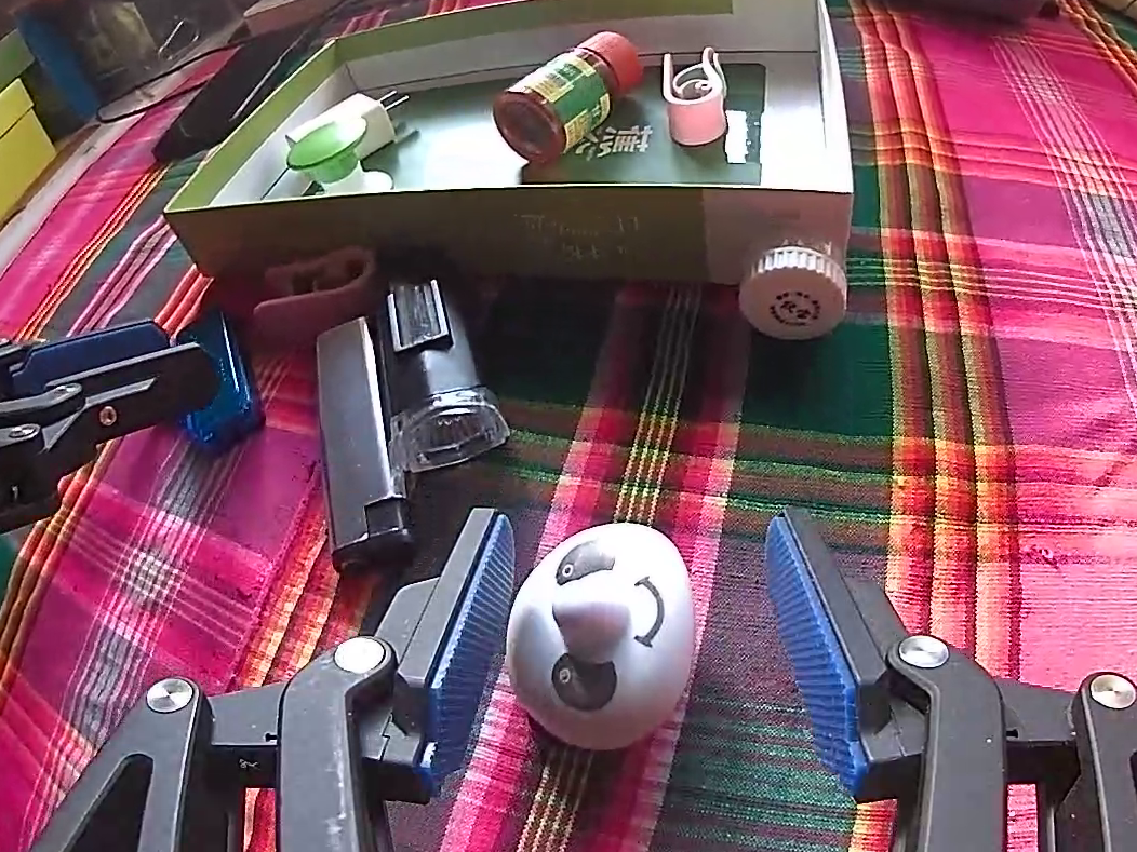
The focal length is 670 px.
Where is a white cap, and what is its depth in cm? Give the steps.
Location: (791, 289)
Edge pixels: (739, 292), (846, 292)
Apparent size = 846 - 739 = 107 px
Real size: about 2.6 cm
Distance from the camera = focal length * real size / apparent size = 670 * 2.6 / 107 = 16.3 cm
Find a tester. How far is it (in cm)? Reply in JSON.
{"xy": [226, 402], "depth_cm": 17.3}
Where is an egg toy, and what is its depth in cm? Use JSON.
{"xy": [600, 650], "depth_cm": 10.6}
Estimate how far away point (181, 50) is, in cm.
51.5
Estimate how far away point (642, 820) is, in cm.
10.4
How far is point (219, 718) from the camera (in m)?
0.064
